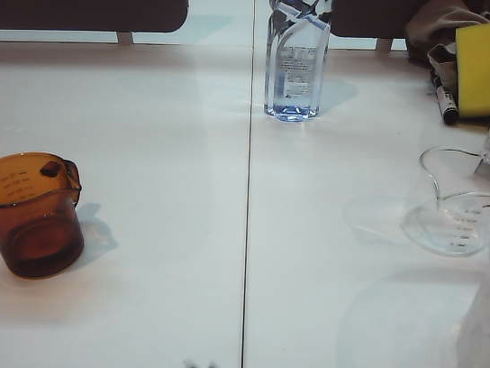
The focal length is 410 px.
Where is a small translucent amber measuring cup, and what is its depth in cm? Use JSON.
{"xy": [27, 211], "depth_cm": 23.3}
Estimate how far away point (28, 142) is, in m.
0.404
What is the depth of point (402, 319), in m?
0.245
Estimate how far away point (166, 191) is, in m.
0.343
